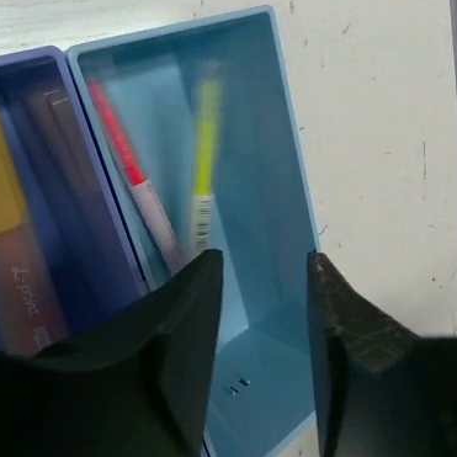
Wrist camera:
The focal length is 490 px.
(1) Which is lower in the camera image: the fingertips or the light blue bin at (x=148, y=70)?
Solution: The fingertips
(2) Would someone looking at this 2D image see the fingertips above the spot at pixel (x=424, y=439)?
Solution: Yes
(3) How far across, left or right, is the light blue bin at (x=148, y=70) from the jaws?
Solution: Left by 0.053 m
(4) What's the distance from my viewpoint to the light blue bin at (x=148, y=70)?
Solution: 0.211 m
